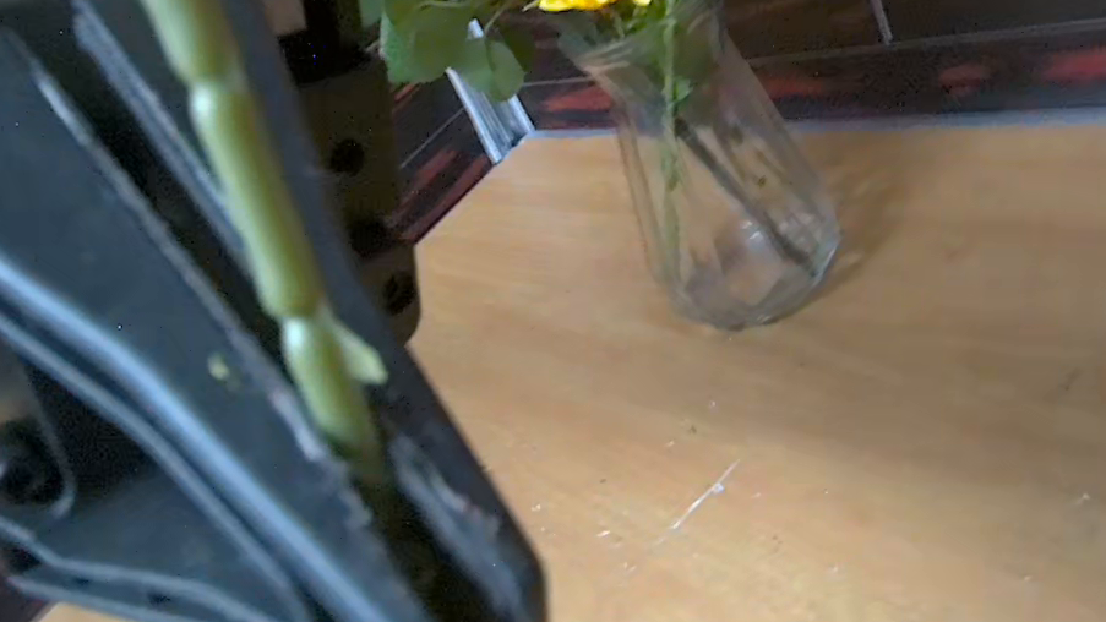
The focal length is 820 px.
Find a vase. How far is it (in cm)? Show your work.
Pixel: (734, 208)
Endpoints: (656, 18), (773, 320)
Apparent size = sqrt((773 - 656)^2 + (320 - 18)^2) = 324 px
True size: about 17.5 cm
Depth = focal length * true size / apparent size = 820 * 17.5 / 324 = 44.3 cm
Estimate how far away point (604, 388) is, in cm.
49.8
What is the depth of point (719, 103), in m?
0.421
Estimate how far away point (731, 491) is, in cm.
39.7
